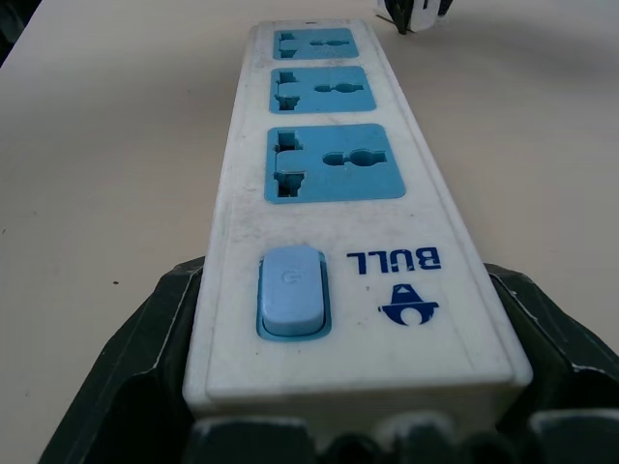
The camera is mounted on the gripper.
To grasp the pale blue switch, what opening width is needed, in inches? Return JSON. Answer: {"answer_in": 0.4}
